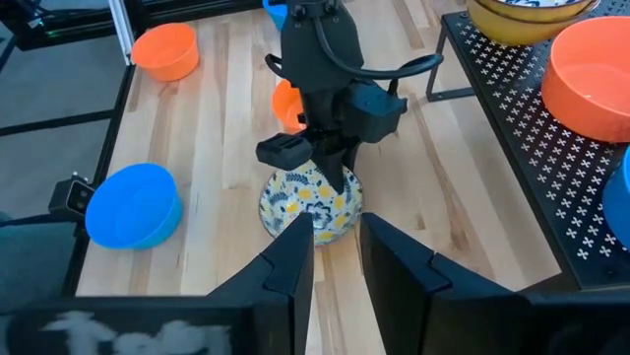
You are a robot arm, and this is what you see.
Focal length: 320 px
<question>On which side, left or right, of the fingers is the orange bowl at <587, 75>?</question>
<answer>right</answer>
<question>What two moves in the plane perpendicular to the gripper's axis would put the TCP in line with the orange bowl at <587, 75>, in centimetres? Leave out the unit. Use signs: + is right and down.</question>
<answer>[25, -4]</answer>
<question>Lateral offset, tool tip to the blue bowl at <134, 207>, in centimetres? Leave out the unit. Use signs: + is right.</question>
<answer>-26</answer>
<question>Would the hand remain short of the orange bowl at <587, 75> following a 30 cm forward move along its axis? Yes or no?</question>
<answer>No</answer>
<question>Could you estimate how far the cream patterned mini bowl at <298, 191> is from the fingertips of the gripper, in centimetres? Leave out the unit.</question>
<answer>29</answer>
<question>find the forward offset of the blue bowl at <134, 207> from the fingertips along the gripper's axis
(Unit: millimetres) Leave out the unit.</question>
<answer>310</answer>
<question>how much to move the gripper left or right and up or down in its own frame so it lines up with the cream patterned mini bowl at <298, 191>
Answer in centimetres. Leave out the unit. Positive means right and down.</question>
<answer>[-3, 10]</answer>
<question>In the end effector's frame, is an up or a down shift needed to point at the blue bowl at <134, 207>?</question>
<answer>down</answer>
